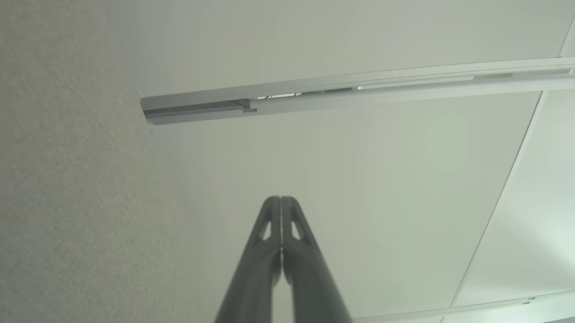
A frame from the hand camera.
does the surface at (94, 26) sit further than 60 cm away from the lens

no

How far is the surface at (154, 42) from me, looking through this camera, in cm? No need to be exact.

57 cm

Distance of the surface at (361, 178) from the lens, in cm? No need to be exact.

81 cm

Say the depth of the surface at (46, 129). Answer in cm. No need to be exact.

19 cm

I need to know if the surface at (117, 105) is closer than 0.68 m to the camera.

yes

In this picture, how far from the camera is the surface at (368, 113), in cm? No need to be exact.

72 cm

